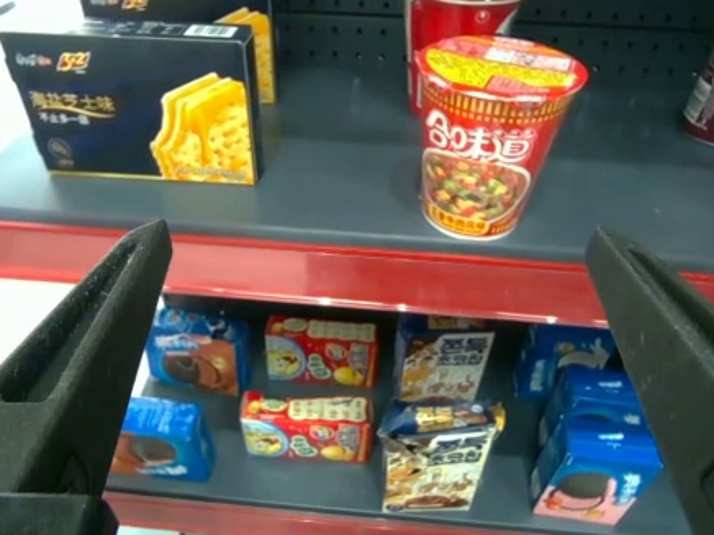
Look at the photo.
Depth comparison between the surface at <410, 362> and the red paper noodle cup at <495, 136>: which is farther?
the surface at <410, 362>
Is distance camera to the surface at <241, 58> smaller than 70 centimeters?
yep
Camera-to-surface at <243, 337> range, in cm?
67 centimeters
